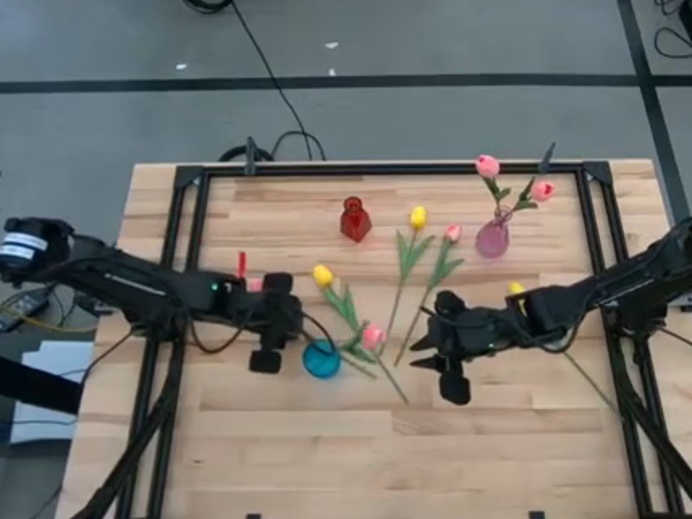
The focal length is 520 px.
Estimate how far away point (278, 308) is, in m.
0.839
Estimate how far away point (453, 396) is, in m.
0.793
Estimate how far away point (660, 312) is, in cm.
88.4
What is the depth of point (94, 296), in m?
0.821
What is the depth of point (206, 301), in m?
0.805
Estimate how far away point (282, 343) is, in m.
0.961
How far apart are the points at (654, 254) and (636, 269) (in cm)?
2.9
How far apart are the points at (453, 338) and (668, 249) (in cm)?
32.4
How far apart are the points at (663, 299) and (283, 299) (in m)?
0.618
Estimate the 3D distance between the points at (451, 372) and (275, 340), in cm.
33.9
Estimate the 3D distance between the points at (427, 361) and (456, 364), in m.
0.054
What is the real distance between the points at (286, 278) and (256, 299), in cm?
15.8
